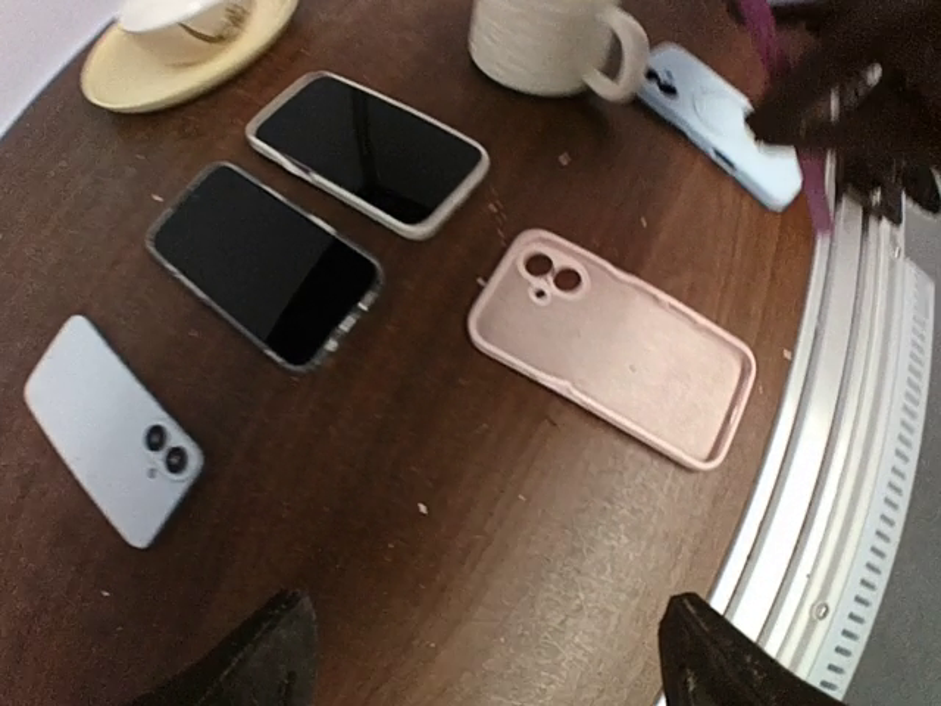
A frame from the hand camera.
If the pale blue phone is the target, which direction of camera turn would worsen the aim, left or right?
Left
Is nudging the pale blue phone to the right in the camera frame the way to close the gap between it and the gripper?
No
